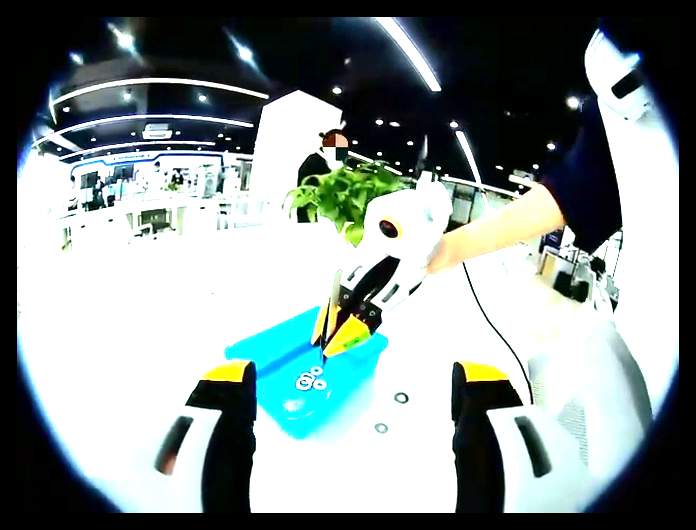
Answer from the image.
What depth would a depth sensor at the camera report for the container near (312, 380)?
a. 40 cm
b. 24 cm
b.
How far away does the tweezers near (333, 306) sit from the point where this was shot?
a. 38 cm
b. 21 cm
b.
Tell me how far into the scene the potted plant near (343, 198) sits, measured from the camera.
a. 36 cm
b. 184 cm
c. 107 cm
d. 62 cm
d.
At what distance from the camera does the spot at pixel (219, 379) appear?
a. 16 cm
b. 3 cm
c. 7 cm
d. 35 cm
c.
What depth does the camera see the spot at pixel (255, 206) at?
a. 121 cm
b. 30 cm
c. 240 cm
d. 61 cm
c.
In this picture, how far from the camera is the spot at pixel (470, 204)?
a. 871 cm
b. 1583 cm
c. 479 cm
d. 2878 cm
c.
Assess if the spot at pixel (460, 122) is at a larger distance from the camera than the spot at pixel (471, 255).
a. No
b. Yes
b.
